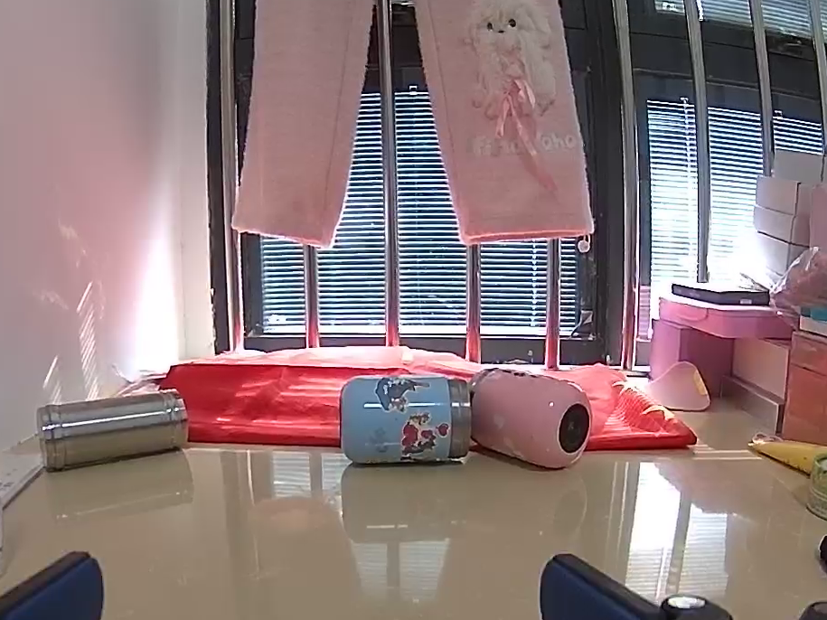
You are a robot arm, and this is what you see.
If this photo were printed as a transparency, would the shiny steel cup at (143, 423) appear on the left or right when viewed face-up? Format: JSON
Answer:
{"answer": "left"}
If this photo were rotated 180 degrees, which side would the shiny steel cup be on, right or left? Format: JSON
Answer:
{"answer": "right"}
